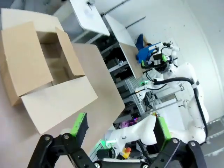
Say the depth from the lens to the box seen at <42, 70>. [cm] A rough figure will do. about 35 cm
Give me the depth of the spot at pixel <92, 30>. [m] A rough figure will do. about 1.12 m
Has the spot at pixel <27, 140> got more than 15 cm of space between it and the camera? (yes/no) yes
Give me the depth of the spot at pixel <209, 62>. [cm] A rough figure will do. about 260 cm
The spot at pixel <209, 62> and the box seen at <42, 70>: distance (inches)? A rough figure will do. about 141 in
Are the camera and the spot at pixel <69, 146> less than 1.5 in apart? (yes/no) no
